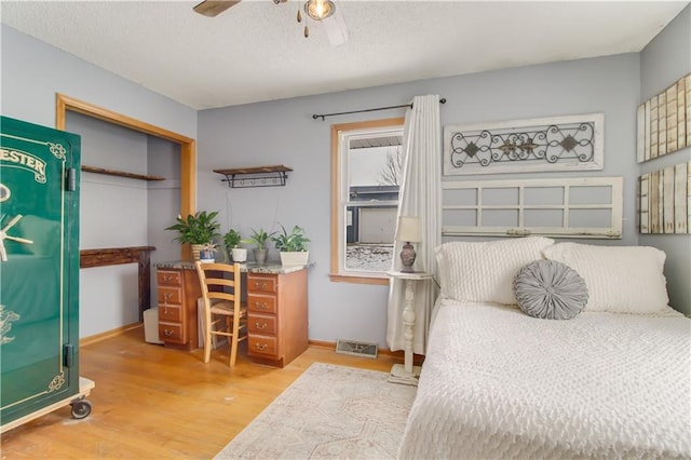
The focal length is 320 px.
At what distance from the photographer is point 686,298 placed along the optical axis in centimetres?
201

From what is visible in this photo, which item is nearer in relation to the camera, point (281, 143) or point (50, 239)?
point (50, 239)

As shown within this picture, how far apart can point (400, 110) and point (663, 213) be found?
207 cm

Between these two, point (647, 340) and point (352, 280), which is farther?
point (352, 280)

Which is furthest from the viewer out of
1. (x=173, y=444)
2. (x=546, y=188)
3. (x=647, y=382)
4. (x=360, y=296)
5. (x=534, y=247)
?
(x=360, y=296)

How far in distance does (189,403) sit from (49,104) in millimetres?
2437

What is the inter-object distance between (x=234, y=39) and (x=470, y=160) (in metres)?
2.09

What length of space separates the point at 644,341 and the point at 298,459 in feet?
5.67

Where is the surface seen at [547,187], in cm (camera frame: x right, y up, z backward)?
(164, 34, -261)

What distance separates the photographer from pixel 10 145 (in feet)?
5.65

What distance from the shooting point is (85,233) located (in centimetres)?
349

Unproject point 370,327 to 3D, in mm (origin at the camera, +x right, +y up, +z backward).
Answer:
(248, -954, -3150)

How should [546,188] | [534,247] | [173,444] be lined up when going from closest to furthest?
[173,444]
[534,247]
[546,188]

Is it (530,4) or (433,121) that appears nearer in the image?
(530,4)

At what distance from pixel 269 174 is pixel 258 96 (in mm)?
808

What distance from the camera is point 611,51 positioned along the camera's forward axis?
2424 mm

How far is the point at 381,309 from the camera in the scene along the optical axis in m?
3.12

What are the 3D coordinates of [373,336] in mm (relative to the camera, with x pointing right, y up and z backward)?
(268, -1034, -3137)

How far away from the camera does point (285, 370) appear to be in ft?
9.05

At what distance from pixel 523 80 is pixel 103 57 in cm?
344

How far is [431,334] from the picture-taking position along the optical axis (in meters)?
1.72

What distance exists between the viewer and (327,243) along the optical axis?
3293 mm

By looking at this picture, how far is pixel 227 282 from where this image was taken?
2.79 meters
